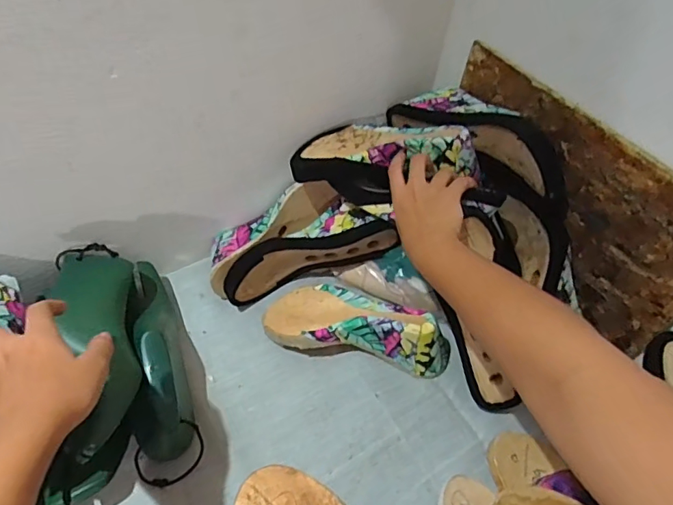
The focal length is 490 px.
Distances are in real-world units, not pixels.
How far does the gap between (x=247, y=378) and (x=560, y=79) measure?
0.511m

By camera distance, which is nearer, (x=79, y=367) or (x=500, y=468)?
(x=79, y=367)

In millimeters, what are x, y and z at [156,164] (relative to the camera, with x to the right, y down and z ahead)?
(-202, -99, 556)

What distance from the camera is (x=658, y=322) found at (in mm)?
548

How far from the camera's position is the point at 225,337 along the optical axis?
0.619 metres

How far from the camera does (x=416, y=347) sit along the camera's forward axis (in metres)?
0.572

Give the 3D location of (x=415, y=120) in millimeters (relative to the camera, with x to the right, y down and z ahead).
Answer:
(104, -173, 650)

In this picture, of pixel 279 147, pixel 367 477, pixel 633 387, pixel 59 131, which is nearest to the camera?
pixel 633 387

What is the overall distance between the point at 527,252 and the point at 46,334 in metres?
0.533

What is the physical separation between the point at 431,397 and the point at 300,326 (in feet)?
0.585

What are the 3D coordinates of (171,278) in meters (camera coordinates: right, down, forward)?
(-0.227, 0.035, 0.678)

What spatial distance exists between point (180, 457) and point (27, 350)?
236mm

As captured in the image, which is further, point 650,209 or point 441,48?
point 441,48

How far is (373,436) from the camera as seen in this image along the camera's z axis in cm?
55.1

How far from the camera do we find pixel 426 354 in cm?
58.0

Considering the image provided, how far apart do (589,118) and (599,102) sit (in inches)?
1.64

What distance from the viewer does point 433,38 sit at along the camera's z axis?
666mm

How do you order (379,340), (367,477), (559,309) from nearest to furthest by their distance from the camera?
1. (559,309)
2. (367,477)
3. (379,340)

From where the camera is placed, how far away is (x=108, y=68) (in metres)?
0.448

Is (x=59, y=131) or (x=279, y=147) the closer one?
(x=59, y=131)

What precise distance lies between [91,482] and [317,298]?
0.299 m

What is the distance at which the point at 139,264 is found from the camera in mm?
637

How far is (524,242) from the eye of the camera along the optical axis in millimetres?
635
